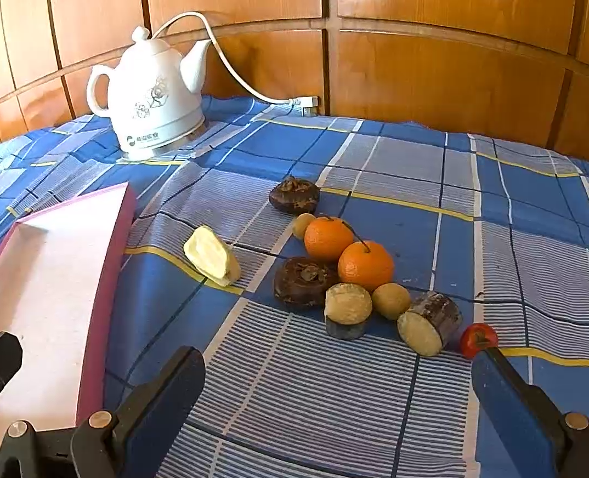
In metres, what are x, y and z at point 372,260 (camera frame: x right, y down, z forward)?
(0.055, 0.015, 0.234)

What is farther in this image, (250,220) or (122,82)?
(122,82)

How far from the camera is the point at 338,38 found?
0.469m

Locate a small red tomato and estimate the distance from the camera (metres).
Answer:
[477, 340], 0.186 metres

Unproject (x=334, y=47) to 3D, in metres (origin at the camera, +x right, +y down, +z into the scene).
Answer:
(0.057, -0.312, 0.482)

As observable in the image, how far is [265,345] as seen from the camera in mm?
220

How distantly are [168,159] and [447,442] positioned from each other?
453 mm

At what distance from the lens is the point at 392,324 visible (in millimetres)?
225

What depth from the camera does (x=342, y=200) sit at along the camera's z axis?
344 millimetres

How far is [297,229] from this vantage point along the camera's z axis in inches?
11.53

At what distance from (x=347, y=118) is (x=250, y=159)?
0.198m

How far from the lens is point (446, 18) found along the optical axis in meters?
0.382

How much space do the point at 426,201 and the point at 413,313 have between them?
6.89 inches

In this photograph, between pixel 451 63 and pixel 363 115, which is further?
pixel 363 115

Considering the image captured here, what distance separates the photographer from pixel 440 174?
0.370 meters

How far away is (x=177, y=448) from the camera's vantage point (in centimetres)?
16.2

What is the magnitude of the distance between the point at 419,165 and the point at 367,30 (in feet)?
0.817

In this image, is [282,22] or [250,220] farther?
[282,22]
